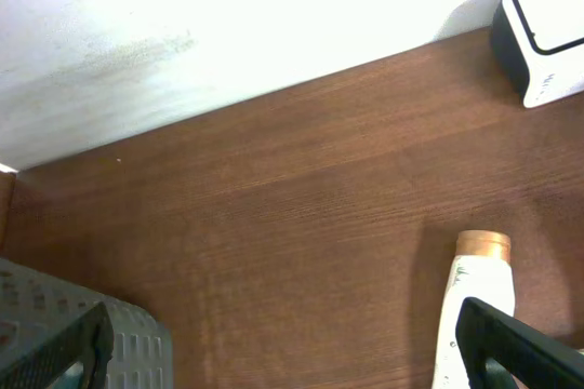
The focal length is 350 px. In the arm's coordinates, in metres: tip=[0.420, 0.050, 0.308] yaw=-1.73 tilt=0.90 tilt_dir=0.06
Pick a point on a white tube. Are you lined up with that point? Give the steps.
White tube: pixel (481, 280)
Where the gripper would land if lowered vertically: (362, 344)
Error right in the picture: about 0.119 m
Error up in the picture: about 0.056 m
Picture right, in the arm's axes = (cos(yaw), sin(yaw)) = (cos(-1.73), sin(-1.73)) = (-0.159, -0.987)
Picture up, in the arm's axes = (-sin(yaw), cos(yaw)) = (0.987, -0.159)
Move = error right * picture right + error up * picture up = 0.119 * (-0.159, -0.987) + 0.056 * (0.987, -0.159) = (0.036, -0.126) m
New position = tip + move = (0.420, 0.050) + (0.036, -0.126) = (0.456, -0.076) m
Distance to move = sqrt(0.036^2 + (-0.126)^2) = 0.131 m
Lined up (within 0.02 m)? 0.131 >= 0.02, so no
